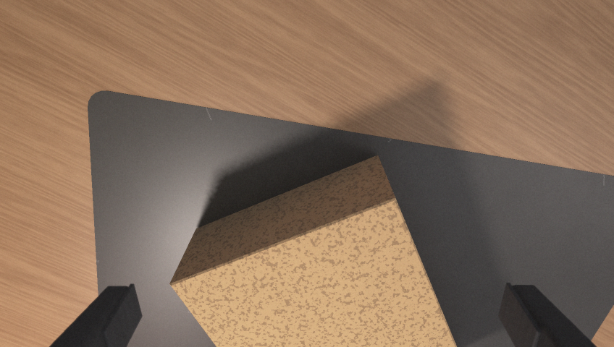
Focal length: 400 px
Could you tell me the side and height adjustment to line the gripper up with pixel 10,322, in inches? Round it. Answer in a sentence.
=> In the plane at right angles to the fingers, the tool must move to align with pixel 10,322 by 8 inches left and 5 inches down.
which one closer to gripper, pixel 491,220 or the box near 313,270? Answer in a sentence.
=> Of pixel 491,220 and the box near 313,270, the one closer to the gripper's fingertips is the box near 313,270.
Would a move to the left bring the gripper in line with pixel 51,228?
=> yes
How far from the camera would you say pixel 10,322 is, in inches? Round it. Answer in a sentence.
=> The z-distance from the camera to pixel 10,322 is 11 inches.
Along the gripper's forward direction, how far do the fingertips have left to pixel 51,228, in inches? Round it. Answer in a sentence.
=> The axial distance from the jaws to pixel 51,228 is 5 inches.
